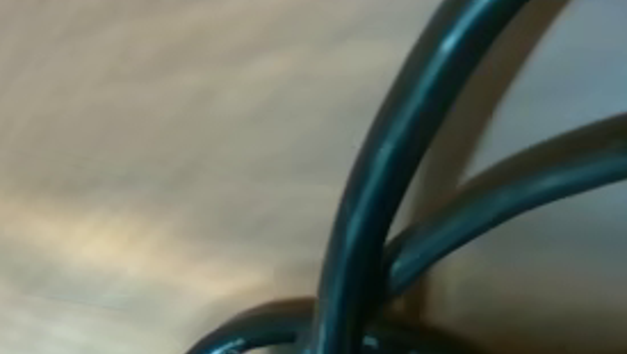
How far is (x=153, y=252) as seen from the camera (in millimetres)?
102

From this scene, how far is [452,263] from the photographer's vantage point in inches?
3.09

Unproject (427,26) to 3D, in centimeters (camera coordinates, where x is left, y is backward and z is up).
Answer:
(-1.1, -7.3, 1.4)

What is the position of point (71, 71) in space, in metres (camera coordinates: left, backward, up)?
(0.033, -0.102, 0.014)

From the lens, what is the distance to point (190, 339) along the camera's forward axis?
0.102 meters

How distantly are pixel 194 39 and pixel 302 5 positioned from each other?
0.016 meters

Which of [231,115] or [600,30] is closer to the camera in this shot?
[600,30]

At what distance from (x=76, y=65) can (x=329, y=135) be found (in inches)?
1.57

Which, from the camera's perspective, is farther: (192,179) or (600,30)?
(192,179)

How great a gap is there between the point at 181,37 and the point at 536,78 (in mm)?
42

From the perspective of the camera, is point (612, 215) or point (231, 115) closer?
point (612, 215)

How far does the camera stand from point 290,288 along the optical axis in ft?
0.298

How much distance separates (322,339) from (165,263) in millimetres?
33

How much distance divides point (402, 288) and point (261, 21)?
0.109 feet

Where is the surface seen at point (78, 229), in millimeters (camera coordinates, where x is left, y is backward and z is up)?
(35, -109, -8)

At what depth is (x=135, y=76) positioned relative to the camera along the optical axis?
3.77 inches

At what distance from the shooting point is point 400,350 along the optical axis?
79mm

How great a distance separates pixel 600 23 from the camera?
66 mm

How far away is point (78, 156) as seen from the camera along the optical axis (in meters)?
0.105

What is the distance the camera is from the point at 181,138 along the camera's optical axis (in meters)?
0.094
